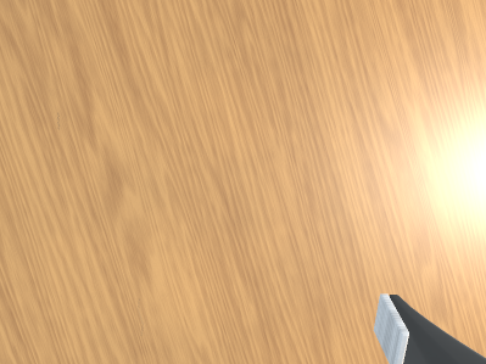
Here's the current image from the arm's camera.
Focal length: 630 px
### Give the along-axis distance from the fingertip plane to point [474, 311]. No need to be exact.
Something like 18 centimetres.

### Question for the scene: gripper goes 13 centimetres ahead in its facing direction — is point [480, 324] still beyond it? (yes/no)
yes

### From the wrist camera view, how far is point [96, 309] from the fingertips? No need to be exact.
It's 16 centimetres.

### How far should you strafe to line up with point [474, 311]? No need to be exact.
17 centimetres right or so.

